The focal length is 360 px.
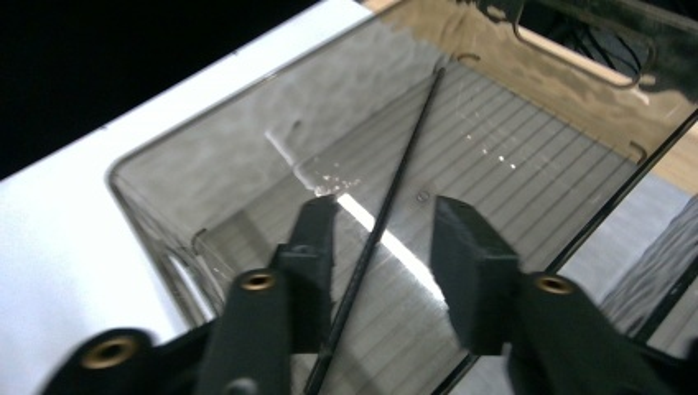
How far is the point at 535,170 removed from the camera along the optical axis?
0.223m

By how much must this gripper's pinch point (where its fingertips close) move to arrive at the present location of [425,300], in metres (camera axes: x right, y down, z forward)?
(0.032, 0.048, 0.077)

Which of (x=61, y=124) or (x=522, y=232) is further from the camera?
(x=61, y=124)

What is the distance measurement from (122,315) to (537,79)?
0.309m

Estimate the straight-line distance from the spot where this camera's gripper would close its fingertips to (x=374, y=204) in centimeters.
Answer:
11.0

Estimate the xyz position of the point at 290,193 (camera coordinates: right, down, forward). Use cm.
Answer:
(-3.8, -0.3, 23.3)

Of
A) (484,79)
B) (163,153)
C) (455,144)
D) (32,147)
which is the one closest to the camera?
(163,153)

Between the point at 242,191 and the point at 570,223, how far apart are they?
0.195 meters

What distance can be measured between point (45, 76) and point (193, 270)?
0.800 feet

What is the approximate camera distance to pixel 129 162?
160 mm

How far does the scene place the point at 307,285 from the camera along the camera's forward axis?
0.235 feet

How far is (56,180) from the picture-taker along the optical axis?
264 millimetres

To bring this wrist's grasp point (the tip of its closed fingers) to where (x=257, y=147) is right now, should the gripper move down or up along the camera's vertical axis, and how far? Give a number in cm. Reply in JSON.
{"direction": "up", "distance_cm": 3.6}

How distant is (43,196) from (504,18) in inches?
13.83

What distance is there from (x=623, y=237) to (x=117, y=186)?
256 mm

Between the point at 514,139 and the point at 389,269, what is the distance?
124 millimetres

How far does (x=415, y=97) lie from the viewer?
0.868 feet

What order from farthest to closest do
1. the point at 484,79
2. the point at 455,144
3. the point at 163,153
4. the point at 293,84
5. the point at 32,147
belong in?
the point at 32,147, the point at 484,79, the point at 455,144, the point at 293,84, the point at 163,153

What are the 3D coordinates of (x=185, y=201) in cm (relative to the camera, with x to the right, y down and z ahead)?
(-9.1, 0.2, 19.9)

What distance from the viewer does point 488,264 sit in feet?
0.235

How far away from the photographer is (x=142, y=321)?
0.203 m

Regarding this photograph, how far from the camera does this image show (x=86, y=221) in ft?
0.796

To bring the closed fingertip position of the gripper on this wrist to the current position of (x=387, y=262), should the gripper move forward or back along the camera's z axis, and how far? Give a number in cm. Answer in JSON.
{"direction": "forward", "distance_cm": 9.0}

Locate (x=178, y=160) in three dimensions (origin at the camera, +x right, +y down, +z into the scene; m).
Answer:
(-0.086, -0.019, 0.180)

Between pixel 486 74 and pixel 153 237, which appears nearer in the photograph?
pixel 153 237

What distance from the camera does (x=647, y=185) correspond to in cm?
21.0
